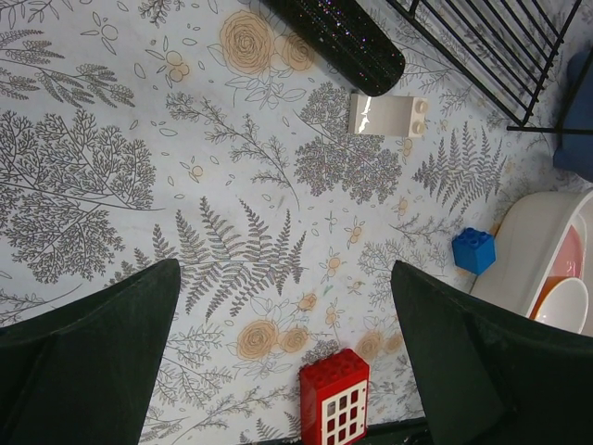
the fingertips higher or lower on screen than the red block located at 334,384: higher
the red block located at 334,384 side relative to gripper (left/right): right
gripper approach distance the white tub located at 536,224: 188mm
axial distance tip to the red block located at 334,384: 23mm
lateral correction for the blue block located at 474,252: 206mm right
